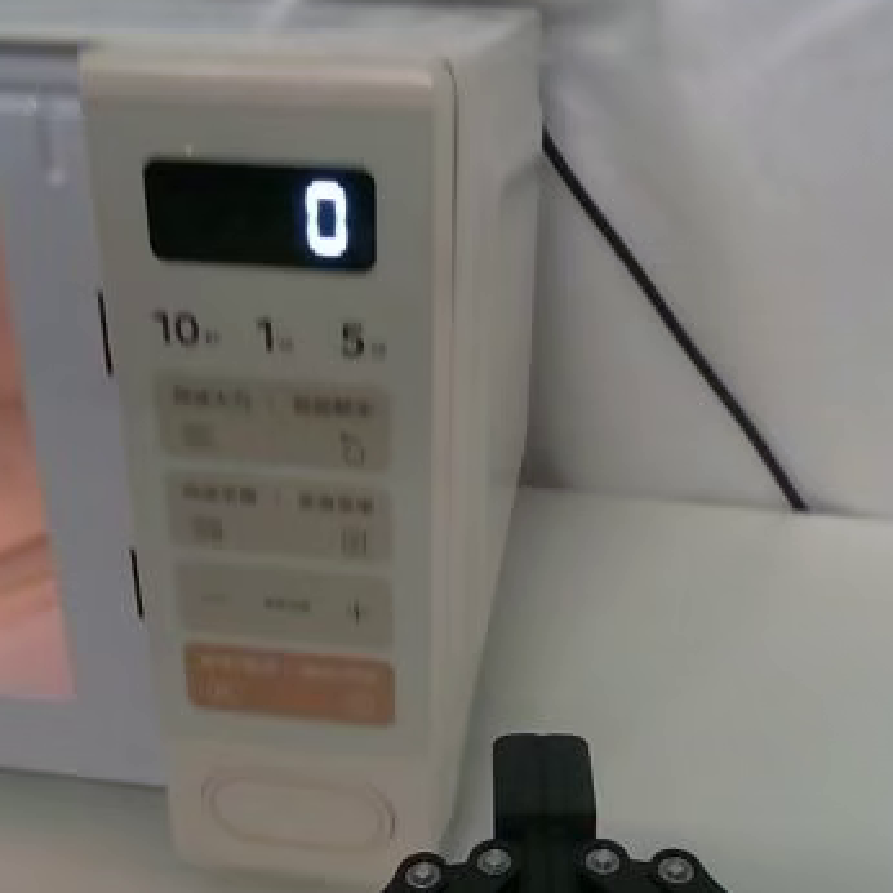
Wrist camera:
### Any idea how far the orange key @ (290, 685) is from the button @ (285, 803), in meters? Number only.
0.044

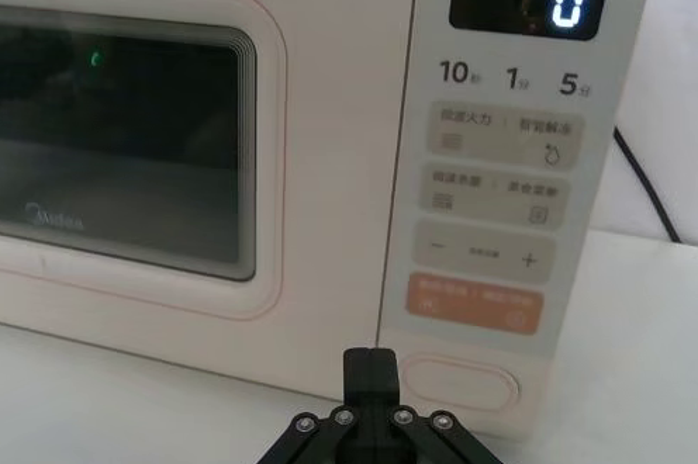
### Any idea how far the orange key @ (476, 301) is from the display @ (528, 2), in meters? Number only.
0.128

